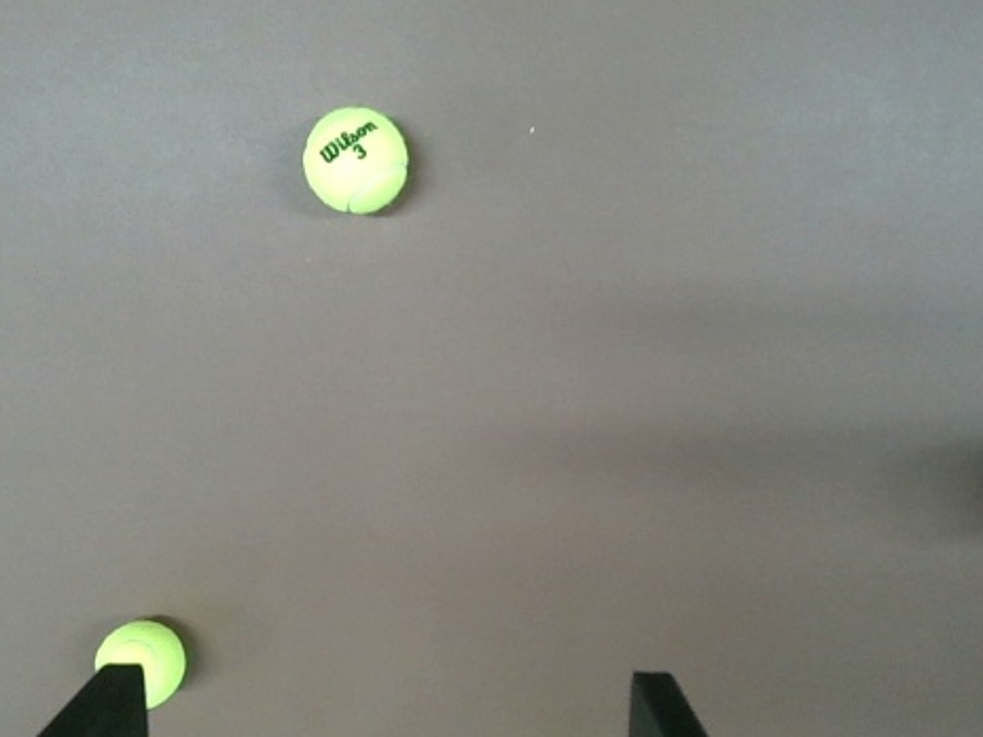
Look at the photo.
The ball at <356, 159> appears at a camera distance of 52.4 cm.
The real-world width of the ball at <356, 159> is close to 6.8 cm.
